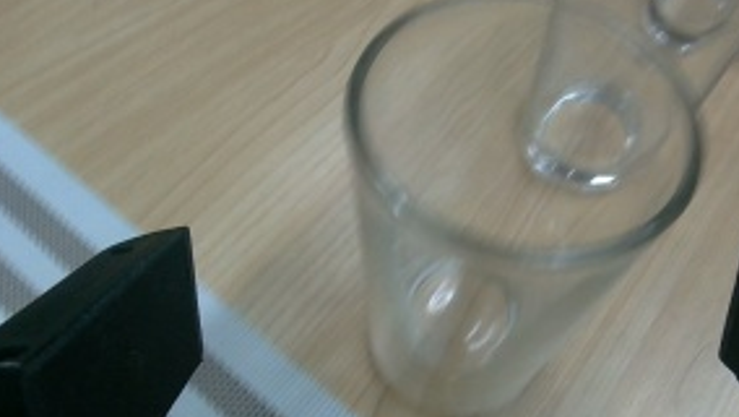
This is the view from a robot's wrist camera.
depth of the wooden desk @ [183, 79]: 10in.
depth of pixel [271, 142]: 9in.
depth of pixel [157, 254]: 3in.
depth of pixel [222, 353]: 7in.
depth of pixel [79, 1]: 11in.
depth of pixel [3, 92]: 10in.
